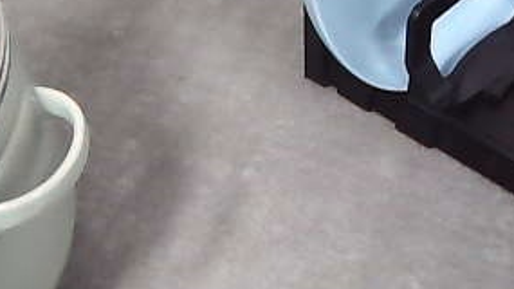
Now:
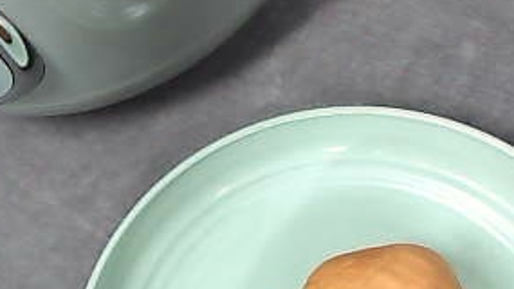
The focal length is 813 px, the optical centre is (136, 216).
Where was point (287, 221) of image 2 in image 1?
out of view
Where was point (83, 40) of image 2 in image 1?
out of view
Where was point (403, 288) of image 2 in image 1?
out of view
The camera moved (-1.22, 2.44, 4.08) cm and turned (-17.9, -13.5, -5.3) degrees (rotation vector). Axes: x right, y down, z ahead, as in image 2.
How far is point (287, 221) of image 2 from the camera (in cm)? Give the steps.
Match in image 1: out of view, so can't triangulate
Depth by eye ≈ 33.1 cm
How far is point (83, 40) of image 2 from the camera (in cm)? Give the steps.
Match in image 1: out of view, so can't triangulate
Depth by eye ≈ 31.6 cm
